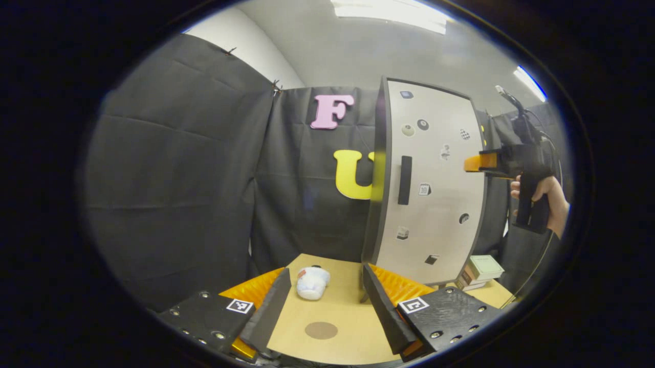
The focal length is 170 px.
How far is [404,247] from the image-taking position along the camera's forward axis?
0.413 m

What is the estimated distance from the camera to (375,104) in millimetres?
990

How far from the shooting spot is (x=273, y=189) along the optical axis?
1.009 meters

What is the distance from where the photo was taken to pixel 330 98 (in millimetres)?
1043

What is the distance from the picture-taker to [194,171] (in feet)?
2.098

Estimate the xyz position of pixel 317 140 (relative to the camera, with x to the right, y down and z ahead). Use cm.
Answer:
(-6.4, -34.1, 102.1)

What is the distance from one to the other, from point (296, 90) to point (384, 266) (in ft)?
4.700

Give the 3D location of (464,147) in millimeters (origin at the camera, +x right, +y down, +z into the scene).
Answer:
(453, -144, 381)

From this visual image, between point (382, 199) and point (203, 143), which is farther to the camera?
point (203, 143)

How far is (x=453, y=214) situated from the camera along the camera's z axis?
0.396 metres

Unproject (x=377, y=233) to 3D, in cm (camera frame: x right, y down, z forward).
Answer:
(14.2, 15.0, 42.0)

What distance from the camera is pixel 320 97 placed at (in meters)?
1.059

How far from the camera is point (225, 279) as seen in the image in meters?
0.738

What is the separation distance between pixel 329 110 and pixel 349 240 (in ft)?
3.260

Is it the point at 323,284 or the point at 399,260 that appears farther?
the point at 323,284

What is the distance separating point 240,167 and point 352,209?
29.68 inches

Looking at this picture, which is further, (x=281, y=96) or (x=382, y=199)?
(x=281, y=96)

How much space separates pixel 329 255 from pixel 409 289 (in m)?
0.967

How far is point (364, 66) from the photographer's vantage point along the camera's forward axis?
1.606 meters

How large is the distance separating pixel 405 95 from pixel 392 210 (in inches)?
16.07

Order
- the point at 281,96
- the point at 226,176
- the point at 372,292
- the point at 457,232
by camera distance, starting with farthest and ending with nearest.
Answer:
1. the point at 281,96
2. the point at 226,176
3. the point at 457,232
4. the point at 372,292

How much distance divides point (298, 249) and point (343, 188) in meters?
0.540

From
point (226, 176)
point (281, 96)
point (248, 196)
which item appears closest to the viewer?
point (226, 176)
